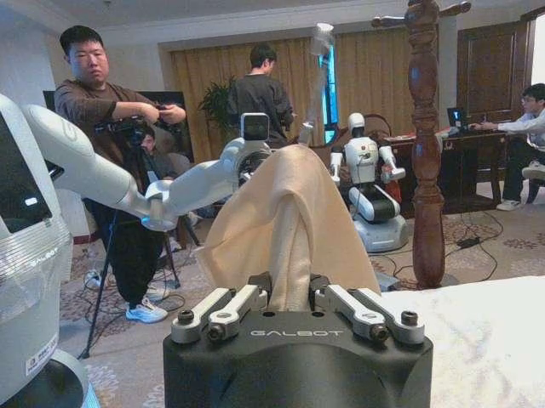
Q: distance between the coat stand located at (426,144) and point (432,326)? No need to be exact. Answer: 52 centimetres
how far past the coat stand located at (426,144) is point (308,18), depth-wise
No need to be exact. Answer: 311 centimetres
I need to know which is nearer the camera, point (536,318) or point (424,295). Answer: point (536,318)
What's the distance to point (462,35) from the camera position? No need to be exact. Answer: 422 centimetres
